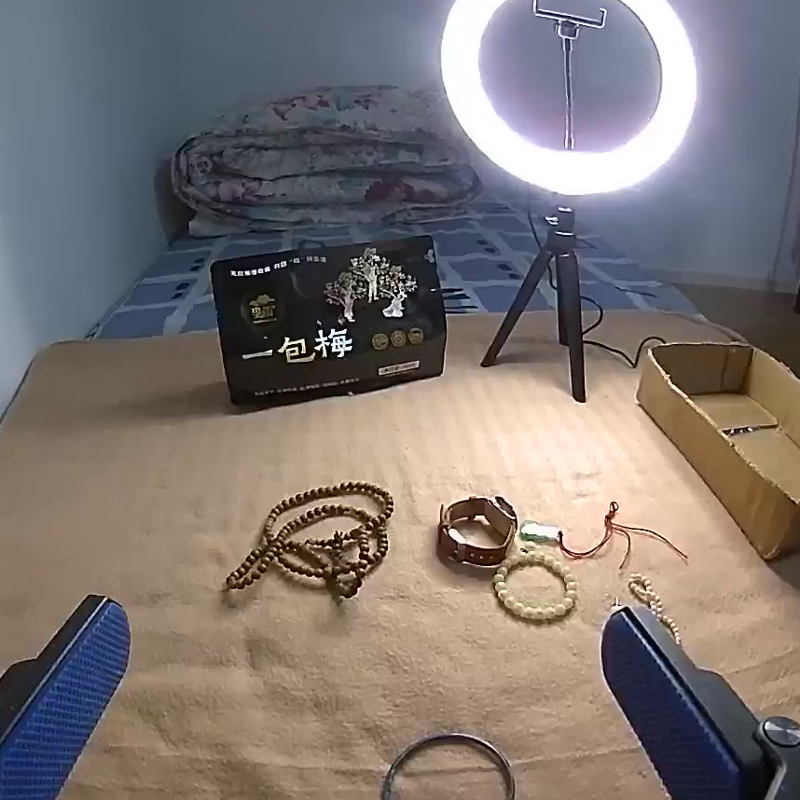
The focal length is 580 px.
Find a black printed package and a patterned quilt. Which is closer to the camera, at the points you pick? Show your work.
Black printed package: at (344, 318), depth ≈ 57.8 cm
Patterned quilt: at (484, 247), depth ≈ 109.7 cm
Compare the depths: 57.8 < 109.7
Answer: black printed package
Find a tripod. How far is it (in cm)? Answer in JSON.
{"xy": [556, 251], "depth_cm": 56.5}
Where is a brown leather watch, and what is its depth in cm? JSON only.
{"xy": [494, 512], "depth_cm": 42.7}
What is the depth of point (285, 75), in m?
1.419
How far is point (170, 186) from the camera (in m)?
1.240
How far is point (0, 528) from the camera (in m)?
0.435
